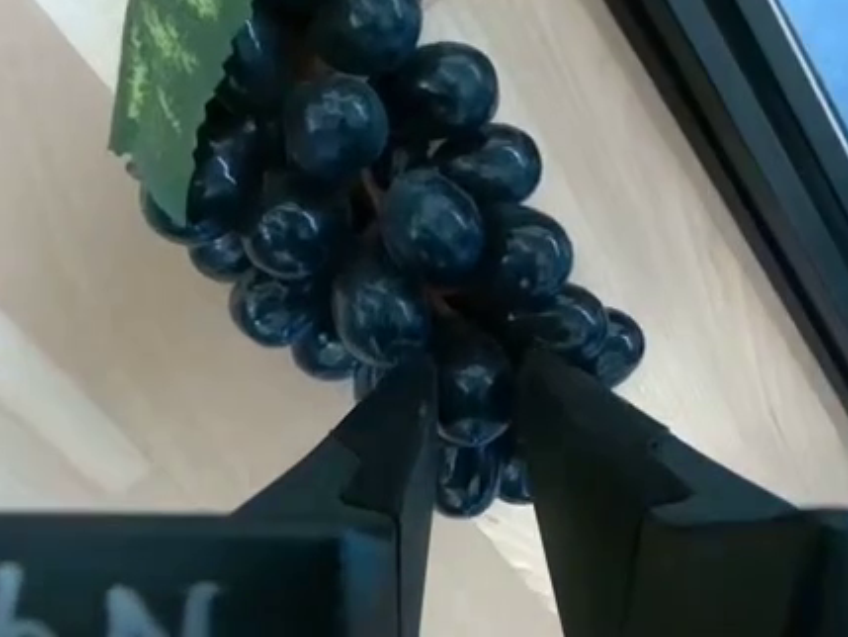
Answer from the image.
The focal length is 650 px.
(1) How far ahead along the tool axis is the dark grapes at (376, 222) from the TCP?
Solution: ~1.3 cm
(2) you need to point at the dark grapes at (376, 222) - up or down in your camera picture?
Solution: up
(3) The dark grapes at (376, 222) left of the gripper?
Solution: yes
